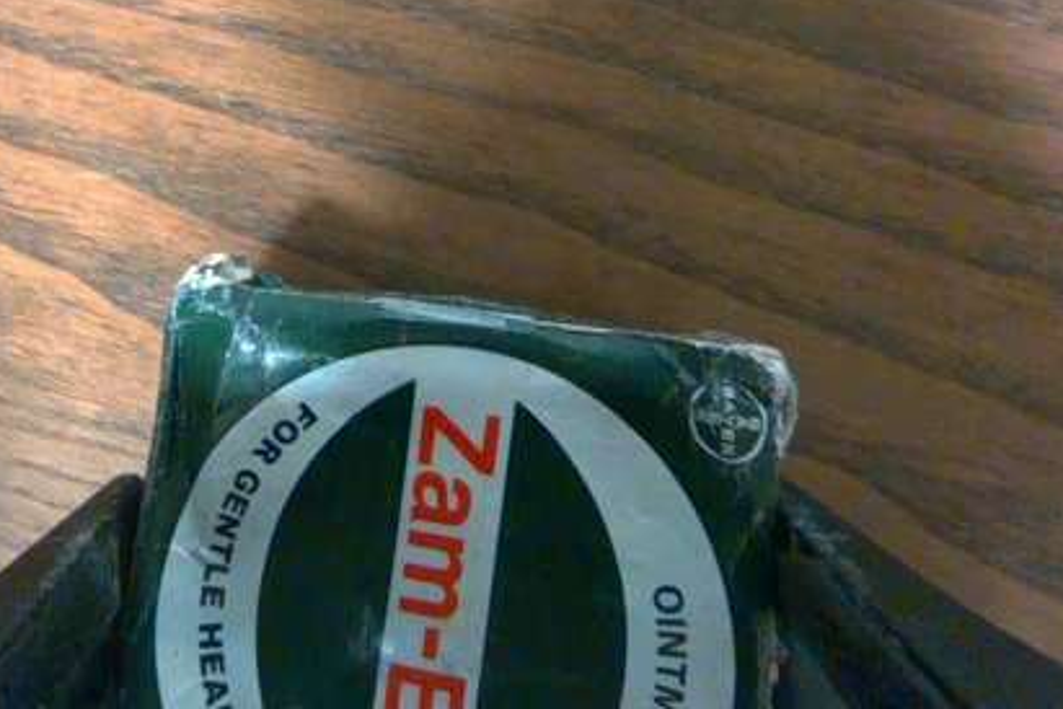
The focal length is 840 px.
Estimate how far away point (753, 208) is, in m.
0.10
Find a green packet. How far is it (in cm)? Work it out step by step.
Pixel: (464, 485)
Opposite edges: (151, 478), (770, 527)
Size in the image = √((770 − 151)² + (527 − 478)²) = 621 px
Physical size ≈ 5.7 cm
Distance from the camera = focal length × physical size ÷ size in the image = 840 × 5.7 ÷ 621 = 7.7 cm
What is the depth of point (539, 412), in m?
0.08
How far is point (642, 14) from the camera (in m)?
0.11
